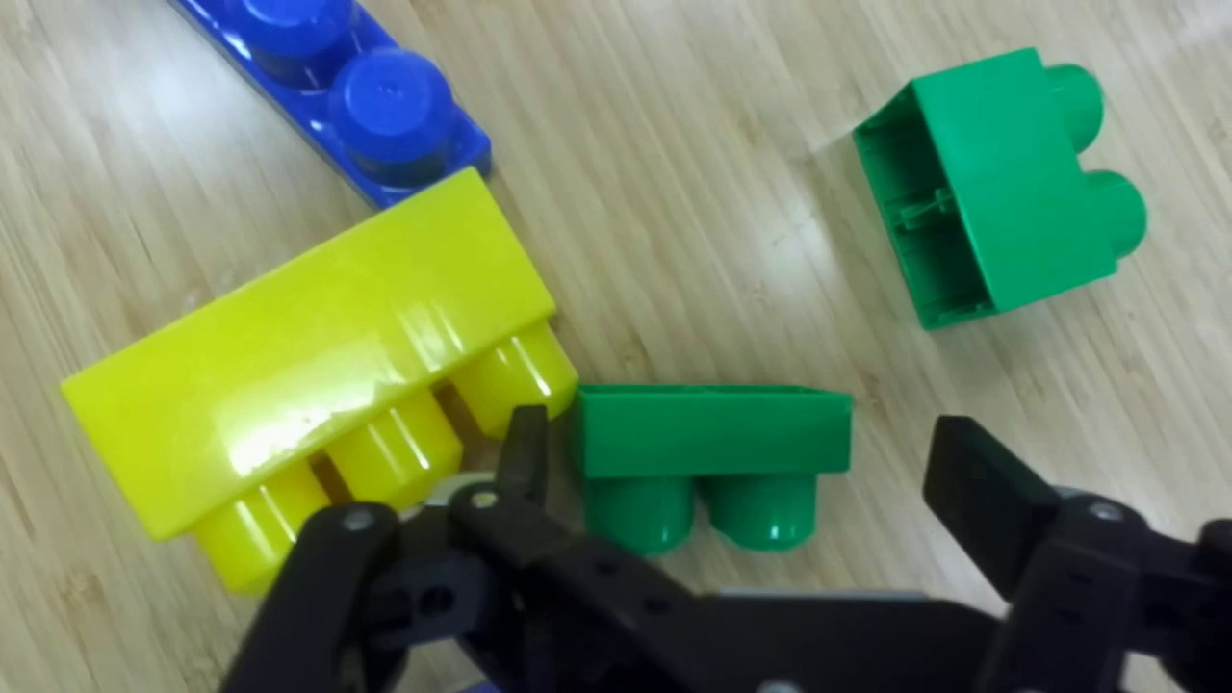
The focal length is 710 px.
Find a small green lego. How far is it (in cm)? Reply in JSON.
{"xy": [1015, 227], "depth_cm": 18.0}
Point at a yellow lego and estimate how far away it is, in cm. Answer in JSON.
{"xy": [289, 376], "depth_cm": 14.8}
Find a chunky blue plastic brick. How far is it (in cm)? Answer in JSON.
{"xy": [357, 89], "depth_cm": 14.9}
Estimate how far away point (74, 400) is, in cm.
13.9
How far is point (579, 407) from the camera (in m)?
0.157
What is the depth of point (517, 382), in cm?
16.1
